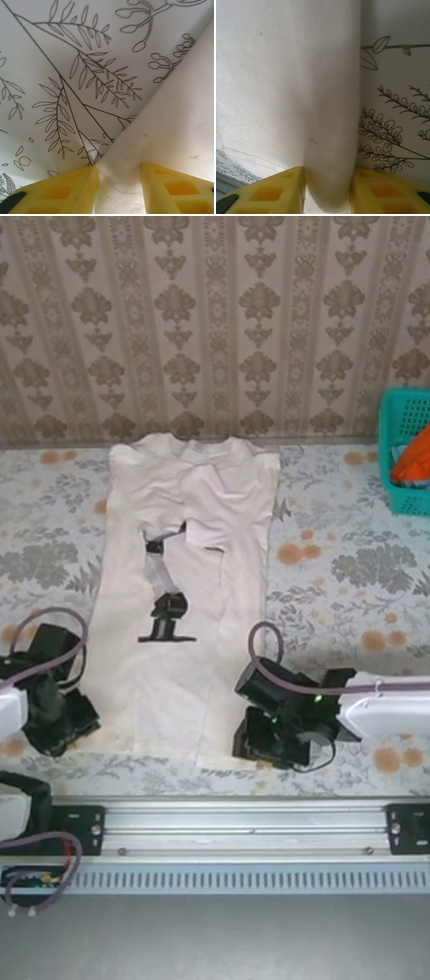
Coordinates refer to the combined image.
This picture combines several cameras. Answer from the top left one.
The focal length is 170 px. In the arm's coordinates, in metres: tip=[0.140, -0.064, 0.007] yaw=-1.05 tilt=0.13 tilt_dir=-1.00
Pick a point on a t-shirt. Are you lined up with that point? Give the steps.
T-shirt: at (194, 112)
Spot straight below the gripper: (119, 170)
Error right in the image ≈ 0.036 m
Error up in the image ≈ 0.033 m
Image right, in the arm's axes = (cos(yaw), sin(yaw)) = (cos(-1.05), sin(-1.05)) = (0.498, -0.867)
Image up, in the arm's axes = (-sin(yaw), cos(yaw)) = (0.867, 0.498)
Move = error right * image right + error up * image up = 0.036 * (0.498, -0.867) + 0.033 * (0.867, 0.498) = (0.047, -0.015) m
Target = tip + move = (0.140, -0.064) + (0.047, -0.015) = (0.187, -0.079) m
Distance to move = sqrt(0.047^2 + (-0.015)^2) = 0.049 m
Lined up (within 0.02 m)? 0.049 >= 0.02, so no
